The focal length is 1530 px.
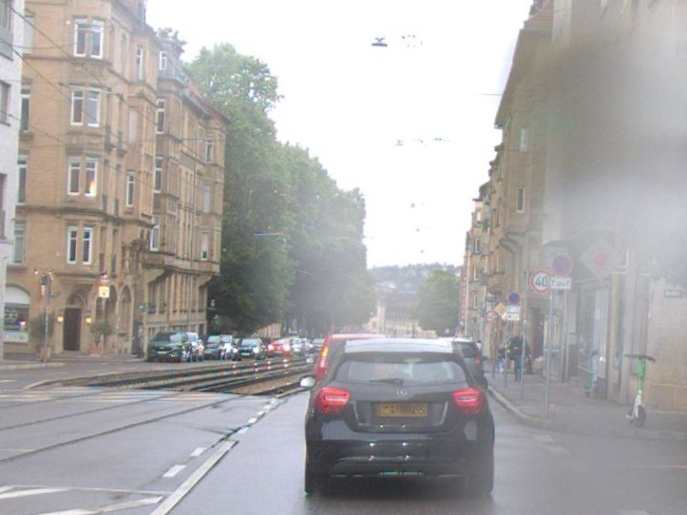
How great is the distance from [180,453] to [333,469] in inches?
225

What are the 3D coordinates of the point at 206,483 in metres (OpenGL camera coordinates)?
(-1.35, -2.14, -15.35)

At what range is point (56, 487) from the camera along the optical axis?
14.6m

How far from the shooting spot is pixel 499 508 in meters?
13.1

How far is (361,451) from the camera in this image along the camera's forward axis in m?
13.5

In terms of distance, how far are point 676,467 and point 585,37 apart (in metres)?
32.4

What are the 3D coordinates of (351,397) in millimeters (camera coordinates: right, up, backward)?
(67, -1188, -13627)

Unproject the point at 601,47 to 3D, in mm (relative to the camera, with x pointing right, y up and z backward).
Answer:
(7768, 6032, -45924)

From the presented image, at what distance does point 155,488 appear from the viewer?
47.3 feet

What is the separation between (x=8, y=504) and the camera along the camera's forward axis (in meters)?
13.0

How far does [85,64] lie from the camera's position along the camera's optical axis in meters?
81.8

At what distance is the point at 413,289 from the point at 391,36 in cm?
3491

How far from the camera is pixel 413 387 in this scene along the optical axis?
534 inches

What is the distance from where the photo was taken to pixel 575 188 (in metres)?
47.9

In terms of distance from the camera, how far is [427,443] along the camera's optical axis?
533 inches
